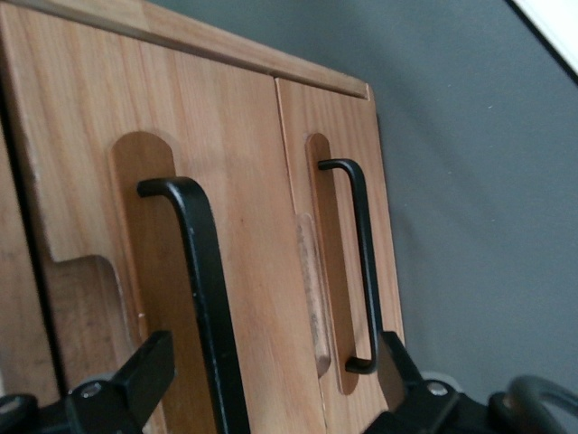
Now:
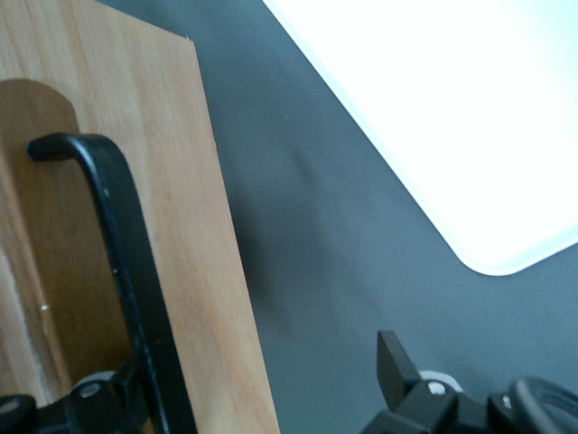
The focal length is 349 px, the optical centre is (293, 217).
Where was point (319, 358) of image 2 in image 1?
hidden
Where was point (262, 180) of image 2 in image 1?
[444, 182]
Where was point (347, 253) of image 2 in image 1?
[559, 278]
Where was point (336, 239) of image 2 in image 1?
[544, 258]
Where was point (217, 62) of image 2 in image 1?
[399, 45]
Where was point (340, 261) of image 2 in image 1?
[546, 286]
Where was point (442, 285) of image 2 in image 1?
out of view
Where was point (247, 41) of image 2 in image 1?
[444, 18]
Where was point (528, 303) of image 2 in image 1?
out of view
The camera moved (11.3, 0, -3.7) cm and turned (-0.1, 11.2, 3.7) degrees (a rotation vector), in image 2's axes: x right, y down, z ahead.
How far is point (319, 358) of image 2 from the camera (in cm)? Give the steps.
Match in image 1: hidden, so can't triangulate
Depth by eye ≈ 41.3 cm
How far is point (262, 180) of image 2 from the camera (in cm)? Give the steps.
Match in image 1: (444, 182)
Lens distortion: small
Corrected for the turn = (444, 182) rotated by (0.1, -11.2, -3.7) degrees = (366, 177)
Shift in x = 366 − 262 = 104 px
Pixels from centre = 366 − 293 = 73 px
Depth = (focal length × move right − pixels from centre × move ahead) ÷ shift = (349 × 11.3 − 73 × (-3.7)) ÷ 104 = (3943.7 − (-270.1)) ÷ 104 = 4213.8 ÷ 104 = 40.5 cm
